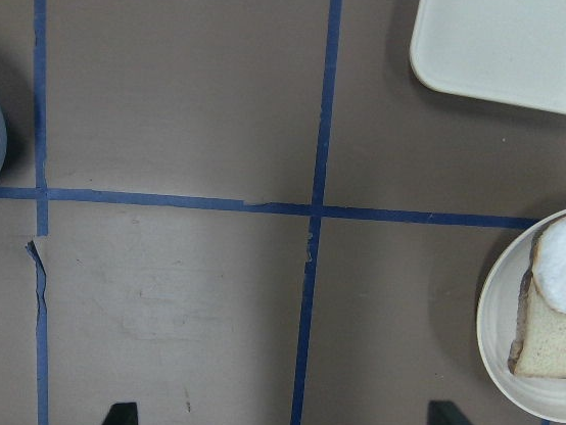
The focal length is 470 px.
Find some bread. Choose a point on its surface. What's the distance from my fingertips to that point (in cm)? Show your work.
Where the fingertips would meet: pixel (278, 413), depth ≈ 16.0 cm
Bread: pixel (537, 353), depth ≈ 41.9 cm
Ahead = object depth - fingertip depth = 41.9 - 16.0 = 25.9 cm
Right of the fingertips ≈ 25.0 cm
Down from the fingertips ≈ 4.0 cm
Total distance = sqrt(ahead^2 + right^2 + down^2) = sqrt(25.9^2 + 25.0^2 + 4.0^2) = 36.2 cm
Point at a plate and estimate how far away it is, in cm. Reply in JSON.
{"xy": [539, 395], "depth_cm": 43.3}
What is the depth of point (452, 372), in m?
0.44
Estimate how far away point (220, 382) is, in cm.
44.3
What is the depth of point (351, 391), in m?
0.45
